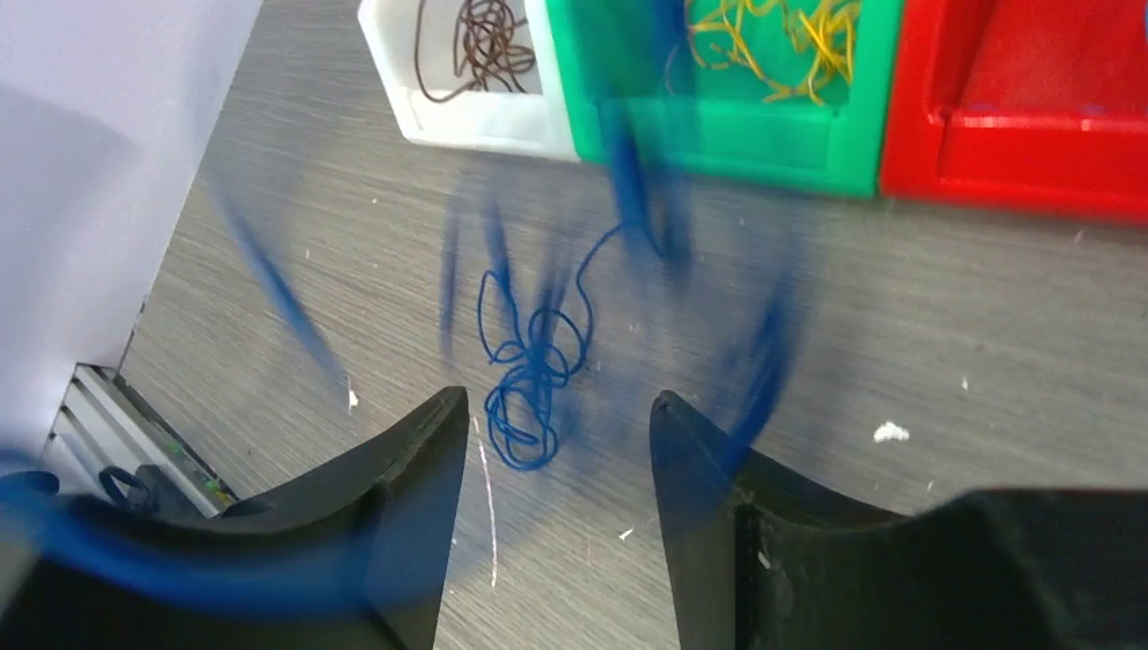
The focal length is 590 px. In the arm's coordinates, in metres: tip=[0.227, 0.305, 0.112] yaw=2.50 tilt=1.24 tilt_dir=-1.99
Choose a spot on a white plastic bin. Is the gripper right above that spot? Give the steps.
White plastic bin: pixel (496, 121)
Spot straight below the gripper: (700, 440)
Gap right in the image ≈ -0.070 m
Gap up in the image ≈ 0.147 m
Image right, in the arm's axes = (cos(yaw), sin(yaw)) = (cos(2.50), sin(2.50)) = (-0.801, 0.598)
Image up, in the arm's axes = (-sin(yaw), cos(yaw)) = (-0.598, -0.801)
Move = gap right × image right + gap up × image up = -0.070 × (-0.801, 0.598) + 0.147 × (-0.598, -0.801) = (-0.032, -0.160) m
Target = tip + move = (0.227, 0.305) + (-0.032, -0.160) = (0.195, 0.145) m
Distance to move = √((-0.032)² + (-0.160)²) = 0.163 m
Lined up (within 0.02 m)? 0.163 ≥ 0.02, so no
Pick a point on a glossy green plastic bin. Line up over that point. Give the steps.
Glossy green plastic bin: pixel (791, 142)
Spot straight below the gripper: (700, 440)
Gap right in the image ≈ 0.055 m
Gap up in the image ≈ 0.091 m
Image right, in the arm's axes = (cos(yaw), sin(yaw)) = (cos(2.50), sin(2.50)) = (-0.801, 0.598)
Image up, in the arm's axes = (-sin(yaw), cos(yaw)) = (-0.598, -0.801)
Move = gap right × image right + gap up × image up = 0.055 × (-0.801, 0.598) + 0.091 × (-0.598, -0.801) = (-0.098, -0.040) m
Target = tip + move = (0.227, 0.305) + (-0.098, -0.040) = (0.129, 0.265) m
Distance to move = √((-0.098)² + (-0.040)²) = 0.106 m
Lined up before the move (within 0.02 m)? 0.106 ≥ 0.02, so no
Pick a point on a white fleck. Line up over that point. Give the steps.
White fleck: pixel (891, 432)
Spot straight below the gripper: (700, 440)
Gap right in the image ≈ 0.067 m
Gap up in the image ≈ -0.003 m
Image right, in the arm's axes = (cos(yaw), sin(yaw)) = (cos(2.50), sin(2.50)) = (-0.801, 0.598)
Image up, in the arm's axes = (-sin(yaw), cos(yaw)) = (-0.598, -0.801)
Move = gap right × image right + gap up × image up = 0.067 × (-0.801, 0.598) + (-0.003) × (-0.598, -0.801) = (-0.052, 0.042) m
Target = tip + move = (0.227, 0.305) + (-0.052, 0.042) = (0.175, 0.347) m
Distance to move = √((-0.052)² + 0.042²) = 0.067 m
Lined up before the move (within 0.02 m)? 0.067 ≥ 0.02, so no
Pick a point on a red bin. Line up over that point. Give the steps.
Red bin: pixel (1022, 149)
Spot straight below the gripper: (700, 440)
Gap right in the image ≈ 0.113 m
Gap up in the image ≈ 0.066 m
Image right, in the arm's axes = (cos(yaw), sin(yaw)) = (cos(2.50), sin(2.50)) = (-0.801, 0.598)
Image up, in the arm's axes = (-sin(yaw), cos(yaw)) = (-0.598, -0.801)
Move = gap right × image right + gap up × image up = 0.113 × (-0.801, 0.598) + 0.066 × (-0.598, -0.801) = (-0.130, 0.015) m
Target = tip + move = (0.227, 0.305) + (-0.130, 0.015) = (0.097, 0.320) m
Distance to move = √((-0.130)² + 0.015²) = 0.131 m
Lined up before the move (within 0.02 m)? 0.131 ≥ 0.02, so no
